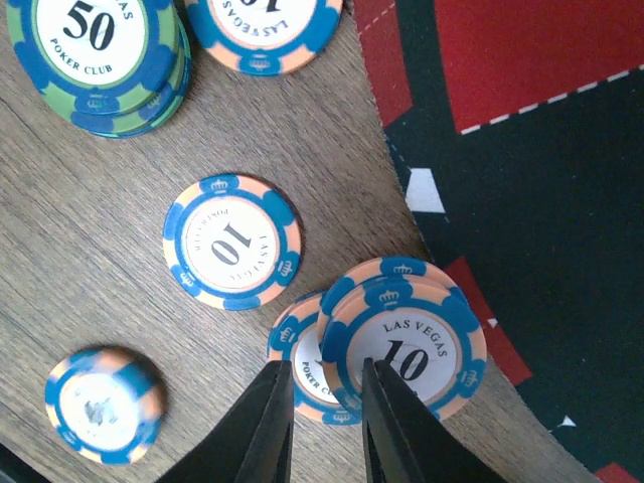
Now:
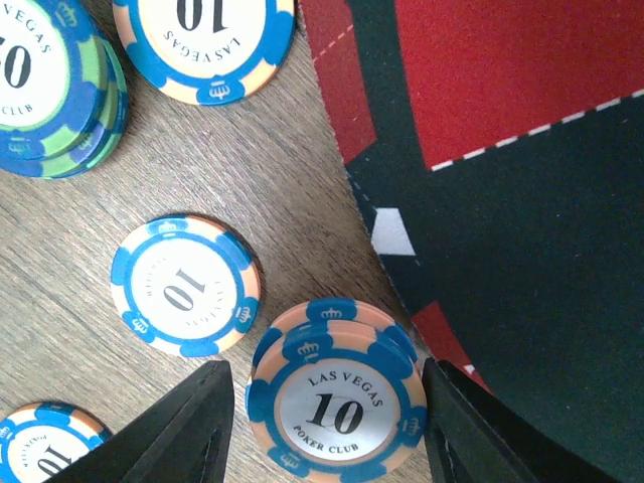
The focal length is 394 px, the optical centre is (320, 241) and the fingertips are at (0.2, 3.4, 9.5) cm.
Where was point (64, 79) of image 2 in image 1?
[143, 43]
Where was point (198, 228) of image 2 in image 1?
[248, 186]
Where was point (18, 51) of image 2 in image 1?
[104, 18]
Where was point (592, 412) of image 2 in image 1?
[606, 364]
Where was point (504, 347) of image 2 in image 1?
[525, 301]
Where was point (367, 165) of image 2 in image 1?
[404, 128]
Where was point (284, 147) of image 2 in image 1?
[328, 113]
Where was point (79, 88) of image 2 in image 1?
[155, 50]
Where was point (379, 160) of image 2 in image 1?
[415, 124]
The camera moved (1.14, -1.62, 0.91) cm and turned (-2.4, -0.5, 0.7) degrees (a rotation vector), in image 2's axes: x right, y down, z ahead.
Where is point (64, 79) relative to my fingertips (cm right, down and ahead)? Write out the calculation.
In image 1: (143, 43)
Lens distortion: small
Without the rotation = (143, 43) rotated by (2.4, 0.5, -0.7) degrees = (141, 25)
Disparity in x = 141 − 64 = 77 px
Pixels from centre = 141 − 320 = -179 px
Depth = (focal length × move right − pixels from centre × move ahead) ÷ disparity = (394 × 1.14 − (-179) × 0.91) ÷ 77 = (449.16 − (-162.89)) ÷ 77 = 612.05 ÷ 77 = 7.9 cm
Right of the camera = (x − centre x) × depth ÷ focal length = (64 − 320) × 7.9 ÷ 394 = -5.1 cm
Down from the camera = (y − centre y) × depth ÷ focal length = (79 − 241) × 7.9 ÷ 394 = -3.2 cm
Offset = (right, down, depth) − fingertips = (-5.1, -3.2, 7.9) − (0.2, 3.4, 9.5) = (-5.3, -6.6, -1.6) cm
Between the fingers? no
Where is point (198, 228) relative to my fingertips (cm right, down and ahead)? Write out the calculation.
In image 1: (248, 186)
Lens distortion: small
Without the rotation = (248, 186) rotated by (2.4, 0.5, -0.7) degrees = (250, 170)
Disparity in y = 170 − 228 = -58 px
Pixels from centre = 170 − 241 = -71 px
Depth = (focal length × move down − pixels from centre × move ahead) ÷ disparity = (394 × (-1.62) − (-71) × 0.91) ÷ (-58) = (-638.28 − (-64.61)) ÷ (-58) = -573.67 ÷ (-58) = 9.9 cm
Right of the camera = (x − centre x) × depth ÷ focal length = (198 − 320) × 9.9 ÷ 394 = -3.1 cm
Down from the camera = (y − centre y) × depth ÷ focal length = (228 − 241) × 9.9 ÷ 394 = -0.3 cm
Offset = (right, down, depth) − fingertips = (-3.1, -0.3, 9.9) − (0.2, 3.4, 9.5) = (-3.3, -3.7, 0.4) cm
Between the fingers? no
